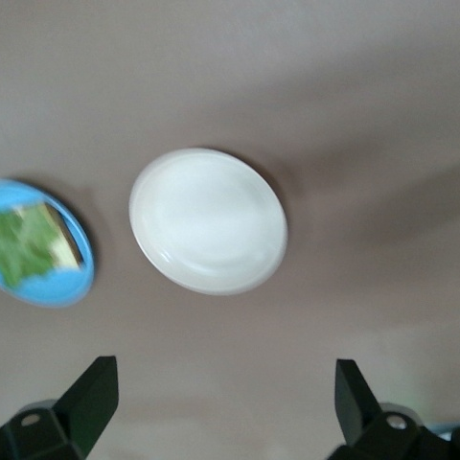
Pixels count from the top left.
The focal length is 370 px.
Shift the hand to face the cream-white plate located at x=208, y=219: how much over and up or down?
[A] left 5 cm, down 4 cm
[B] right 5 cm, up 4 cm
[C] right 5 cm, down 4 cm
[D] left 5 cm, up 4 cm
[D] left 5 cm, up 4 cm
Would the cream-white plate remain out ahead of the end effector after it moves 14 cm forward?
[A] Yes
[B] No
[A] Yes
